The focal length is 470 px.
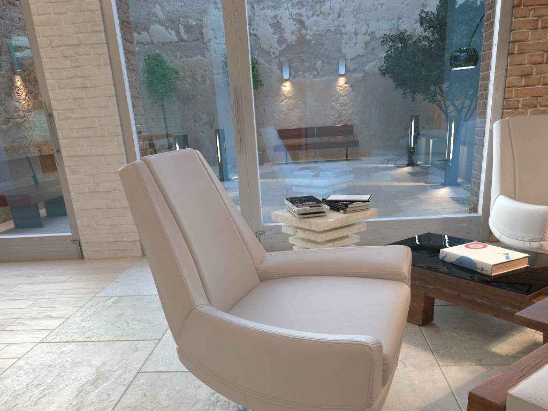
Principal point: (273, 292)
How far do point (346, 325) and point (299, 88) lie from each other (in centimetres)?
270

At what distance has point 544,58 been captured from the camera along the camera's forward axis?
3.37 metres

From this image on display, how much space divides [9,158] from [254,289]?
322cm

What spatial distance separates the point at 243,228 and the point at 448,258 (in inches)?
42.5

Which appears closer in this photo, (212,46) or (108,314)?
(108,314)

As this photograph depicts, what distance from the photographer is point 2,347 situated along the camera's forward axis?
2.58 meters

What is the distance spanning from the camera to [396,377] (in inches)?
80.1

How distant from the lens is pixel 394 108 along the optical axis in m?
3.66

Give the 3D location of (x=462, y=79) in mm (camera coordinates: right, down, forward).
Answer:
(1431, -1620, 3549)

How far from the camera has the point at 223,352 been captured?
1.45 meters

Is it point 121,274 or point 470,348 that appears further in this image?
point 121,274

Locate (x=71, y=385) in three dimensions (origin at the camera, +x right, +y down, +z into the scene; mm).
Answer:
(-934, 427, 2152)

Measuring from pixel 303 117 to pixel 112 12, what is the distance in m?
1.64

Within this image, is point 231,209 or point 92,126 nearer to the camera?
point 231,209

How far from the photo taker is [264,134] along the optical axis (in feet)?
12.5

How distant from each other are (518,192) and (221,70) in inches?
93.9

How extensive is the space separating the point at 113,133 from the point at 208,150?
0.77m

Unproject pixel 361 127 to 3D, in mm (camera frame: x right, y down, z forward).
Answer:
(699, -1321, 3727)

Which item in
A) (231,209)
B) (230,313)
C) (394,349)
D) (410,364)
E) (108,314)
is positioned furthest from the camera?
(108,314)

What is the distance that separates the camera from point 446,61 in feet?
11.5

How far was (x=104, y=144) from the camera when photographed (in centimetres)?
383

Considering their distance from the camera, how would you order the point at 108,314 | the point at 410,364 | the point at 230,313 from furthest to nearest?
1. the point at 108,314
2. the point at 410,364
3. the point at 230,313

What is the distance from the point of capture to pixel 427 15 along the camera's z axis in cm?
342
